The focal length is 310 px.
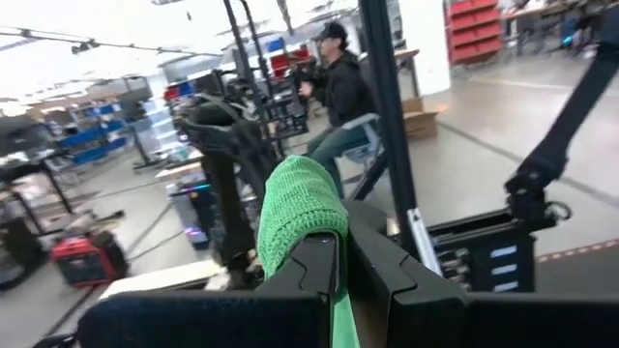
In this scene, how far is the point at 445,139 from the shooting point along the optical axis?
365.6 cm

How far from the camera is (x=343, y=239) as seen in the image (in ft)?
0.299

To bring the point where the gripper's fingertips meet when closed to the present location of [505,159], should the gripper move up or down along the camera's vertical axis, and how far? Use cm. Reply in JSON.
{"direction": "up", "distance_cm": 17.9}

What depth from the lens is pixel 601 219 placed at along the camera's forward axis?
179.6 centimetres

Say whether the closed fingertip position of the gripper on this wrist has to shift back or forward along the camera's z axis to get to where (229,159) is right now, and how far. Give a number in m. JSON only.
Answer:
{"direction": "forward", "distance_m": 0.395}

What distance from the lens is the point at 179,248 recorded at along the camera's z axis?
8.844ft

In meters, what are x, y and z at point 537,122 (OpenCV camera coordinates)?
(2.496, -0.601, 3.430)

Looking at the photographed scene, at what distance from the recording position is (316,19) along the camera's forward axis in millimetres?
4187

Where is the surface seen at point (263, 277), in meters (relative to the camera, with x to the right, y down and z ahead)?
(-0.103, 0.218, 0.673)

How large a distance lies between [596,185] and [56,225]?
17.298 feet

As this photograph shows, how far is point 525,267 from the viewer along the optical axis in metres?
0.629

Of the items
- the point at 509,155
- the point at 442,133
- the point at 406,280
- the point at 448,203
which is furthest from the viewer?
the point at 442,133

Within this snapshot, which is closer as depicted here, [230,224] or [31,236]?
[230,224]

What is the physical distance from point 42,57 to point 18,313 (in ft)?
10.621

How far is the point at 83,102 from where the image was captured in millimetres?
4415

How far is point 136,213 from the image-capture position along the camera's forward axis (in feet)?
12.548

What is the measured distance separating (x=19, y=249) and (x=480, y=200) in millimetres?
4244

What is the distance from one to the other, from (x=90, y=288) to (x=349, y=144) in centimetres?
243.3

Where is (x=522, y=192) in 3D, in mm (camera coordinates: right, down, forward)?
(412, 32, 605)

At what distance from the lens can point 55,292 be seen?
105.11 inches

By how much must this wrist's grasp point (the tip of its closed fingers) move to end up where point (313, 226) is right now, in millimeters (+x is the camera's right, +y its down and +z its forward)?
(-9, -5, -19)

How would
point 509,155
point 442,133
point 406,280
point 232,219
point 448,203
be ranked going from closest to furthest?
point 406,280, point 232,219, point 448,203, point 509,155, point 442,133

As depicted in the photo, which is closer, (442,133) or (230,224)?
(230,224)

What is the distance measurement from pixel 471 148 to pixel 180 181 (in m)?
2.842

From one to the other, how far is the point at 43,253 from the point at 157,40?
10.230 ft

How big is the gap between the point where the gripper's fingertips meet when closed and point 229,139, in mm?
368

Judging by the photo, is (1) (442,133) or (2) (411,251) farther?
(1) (442,133)
